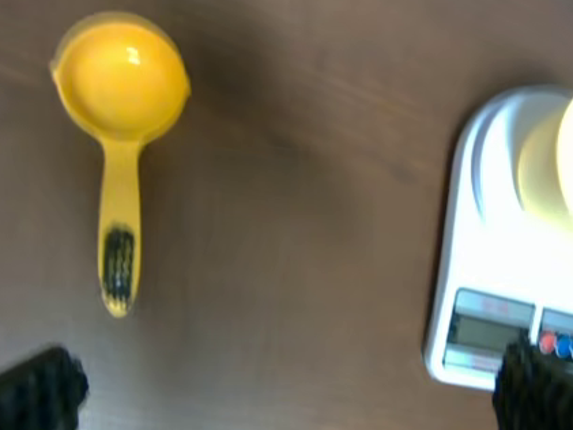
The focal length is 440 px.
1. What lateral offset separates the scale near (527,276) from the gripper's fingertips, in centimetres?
Just about 16.2 cm to the right.
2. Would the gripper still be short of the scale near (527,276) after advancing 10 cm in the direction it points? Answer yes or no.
yes
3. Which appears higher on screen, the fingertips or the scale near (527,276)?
In the picture, the scale near (527,276) appears higher than the fingertips.
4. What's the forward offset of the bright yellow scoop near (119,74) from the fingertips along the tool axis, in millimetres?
Estimated 183 mm.
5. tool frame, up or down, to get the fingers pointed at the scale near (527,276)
In the end effector's frame, pointing straight at the scale near (527,276) requires the gripper to move down.
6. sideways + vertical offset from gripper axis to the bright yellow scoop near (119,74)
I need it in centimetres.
It's 9.7 cm to the left and 3.6 cm up.
